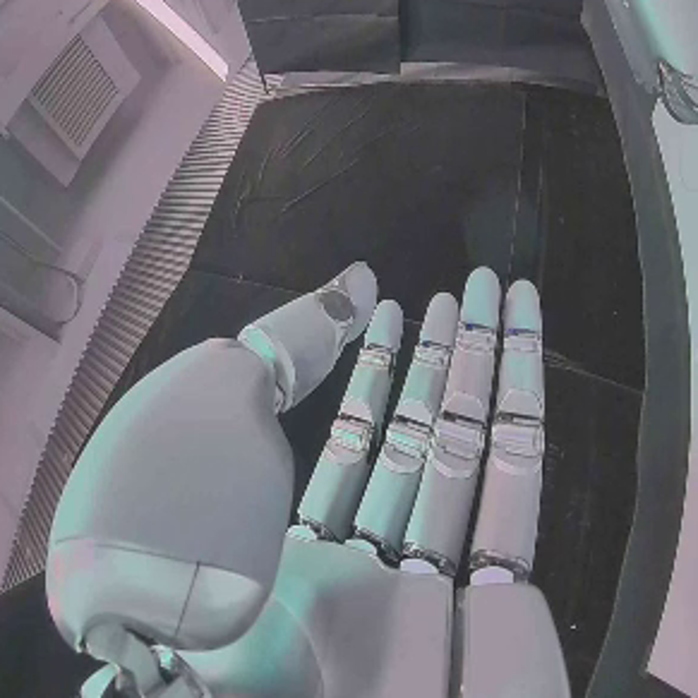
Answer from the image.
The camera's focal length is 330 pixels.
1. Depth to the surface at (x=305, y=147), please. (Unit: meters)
1.134 m
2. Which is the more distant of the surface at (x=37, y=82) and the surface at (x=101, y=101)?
the surface at (x=101, y=101)
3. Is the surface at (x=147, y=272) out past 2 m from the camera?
no
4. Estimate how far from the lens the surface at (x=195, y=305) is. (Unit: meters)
0.960 m
